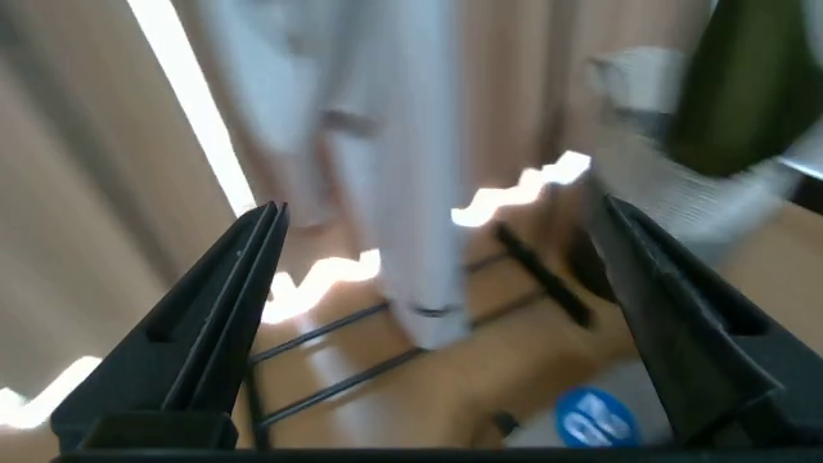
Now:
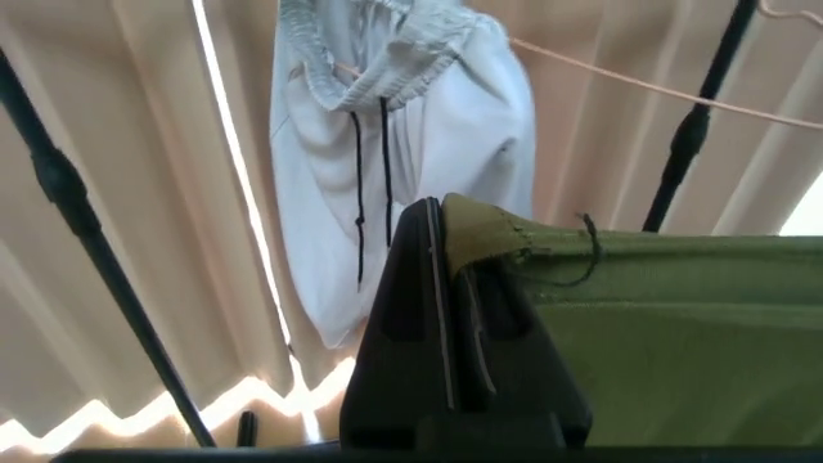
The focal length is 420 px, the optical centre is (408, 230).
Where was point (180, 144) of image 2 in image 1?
[87, 22]
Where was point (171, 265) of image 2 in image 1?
[116, 174]
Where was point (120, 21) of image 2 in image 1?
out of view
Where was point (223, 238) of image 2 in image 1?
[163, 131]
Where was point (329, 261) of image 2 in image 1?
[278, 80]
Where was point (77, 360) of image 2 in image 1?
[43, 306]
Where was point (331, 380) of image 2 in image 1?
[313, 277]
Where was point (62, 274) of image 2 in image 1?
out of view
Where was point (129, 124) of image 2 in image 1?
out of view
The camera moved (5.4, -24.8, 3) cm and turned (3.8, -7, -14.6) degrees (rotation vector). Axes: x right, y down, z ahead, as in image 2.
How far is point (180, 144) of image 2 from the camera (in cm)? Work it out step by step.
Same point in image 1: (87, 22)
Lens distortion: small
Without the rotation = (87, 22) rotated by (-3.8, 7, 14.6) degrees = (221, 9)
Disparity in y = 9 − 144 = -135 px
Pixels from centre = 9 − 230 = -221 px
Depth = (focal length × move down − pixels from centre × move ahead) / disparity = (420 × (-24.8) − (-221) × 3) / (-135) = (-10416 − (-663)) / (-135) = -9753 / (-135) = 72.2 cm
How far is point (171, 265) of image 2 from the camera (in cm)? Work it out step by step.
Same point in image 1: (116, 174)
Lens distortion: small
Without the rotation = (116, 174) rotated by (-3.8, 7, 14.6) degrees = (206, 145)
Disparity in y = 145 − 265 = -120 px
Pixels from centre = 145 − 230 = -85 px
Depth = (focal length × move down − pixels from centre × move ahead) / disparity = (420 × (-24.8) − (-85) × 3) / (-120) = (-10416 − (-255)) / (-120) = -10161 / (-120) = 84.7 cm
